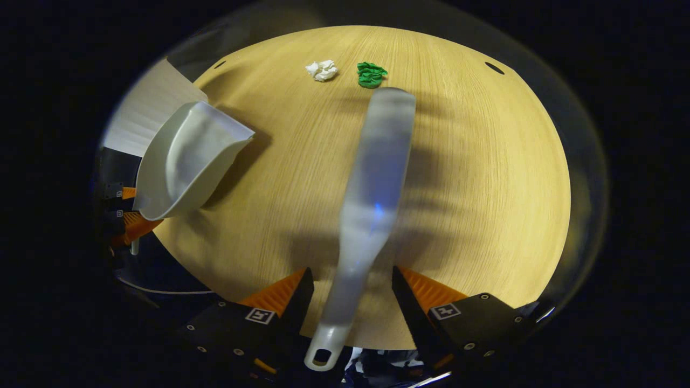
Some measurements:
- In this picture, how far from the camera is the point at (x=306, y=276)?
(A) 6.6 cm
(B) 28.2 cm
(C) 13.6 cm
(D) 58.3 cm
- C
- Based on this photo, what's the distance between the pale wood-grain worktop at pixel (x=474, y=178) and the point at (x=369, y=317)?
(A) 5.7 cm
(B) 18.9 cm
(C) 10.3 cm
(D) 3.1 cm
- B
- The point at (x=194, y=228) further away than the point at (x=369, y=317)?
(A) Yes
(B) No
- A
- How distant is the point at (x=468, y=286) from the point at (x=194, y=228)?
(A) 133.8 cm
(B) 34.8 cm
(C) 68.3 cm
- B
